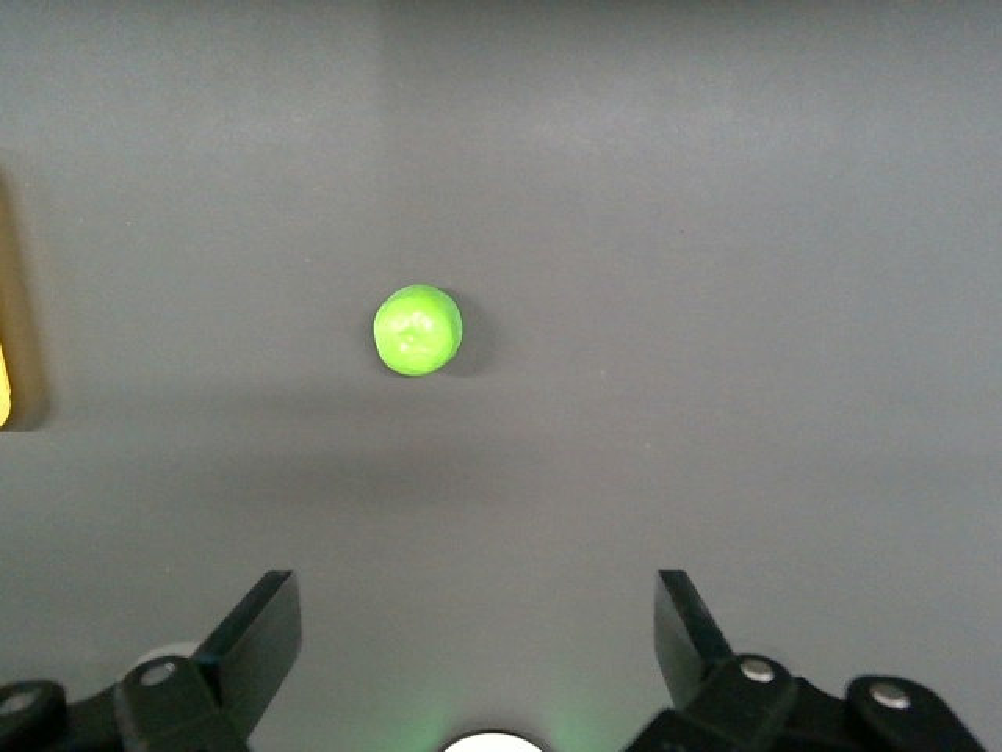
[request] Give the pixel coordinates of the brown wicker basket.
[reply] This image doesn't seem to have a brown wicker basket in it.
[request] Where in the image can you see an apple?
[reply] (417, 331)
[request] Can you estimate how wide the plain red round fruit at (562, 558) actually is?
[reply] I don't see any plain red round fruit in this image.
